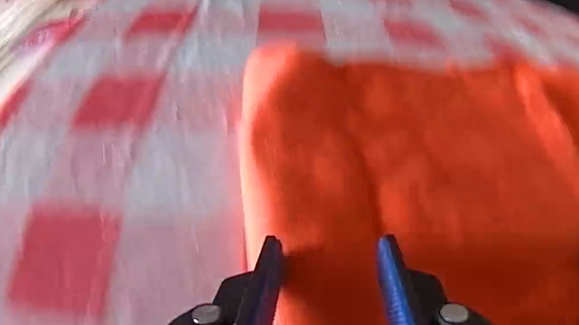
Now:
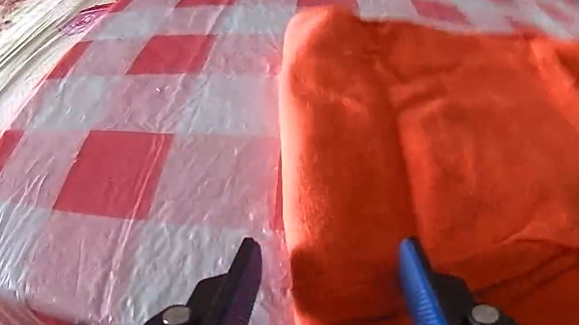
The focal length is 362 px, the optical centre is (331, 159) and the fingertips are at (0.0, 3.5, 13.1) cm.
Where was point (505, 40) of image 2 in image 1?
[486, 72]
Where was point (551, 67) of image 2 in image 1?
[535, 101]
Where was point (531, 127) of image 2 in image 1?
[515, 175]
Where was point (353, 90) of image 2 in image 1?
[322, 149]
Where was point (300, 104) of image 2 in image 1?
[264, 171]
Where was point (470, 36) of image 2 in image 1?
[449, 70]
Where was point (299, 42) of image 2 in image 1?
[260, 90]
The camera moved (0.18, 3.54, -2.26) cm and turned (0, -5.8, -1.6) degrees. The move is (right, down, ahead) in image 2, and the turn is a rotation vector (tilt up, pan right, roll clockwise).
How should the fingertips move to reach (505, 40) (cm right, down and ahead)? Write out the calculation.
Same point in image 1: (486, 72)
Lens distortion: too large to triangulate
Estimated depth ≈ 25.5 cm
Right of the camera ≈ 14.0 cm
Down from the camera ≈ -9.5 cm
From the fingertips = (right, down, depth) - fingertips = (14.0, -9.5, 25.5) - (0.0, 3.5, 13.1) = (14.0, -13.0, 12.4) cm
Would the fingertips close on that exact spot? no
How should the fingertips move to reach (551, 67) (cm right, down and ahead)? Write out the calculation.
Same point in image 1: (535, 101)
Lens distortion: too large to triangulate
Estimated depth ≈ 23.7 cm
Right of the camera ≈ 17.1 cm
Down from the camera ≈ -7.1 cm
From the fingertips = (right, down, depth) - fingertips = (17.1, -7.1, 23.7) - (0.0, 3.5, 13.1) = (17.1, -10.6, 10.6) cm
Would the fingertips close on that exact spot? no
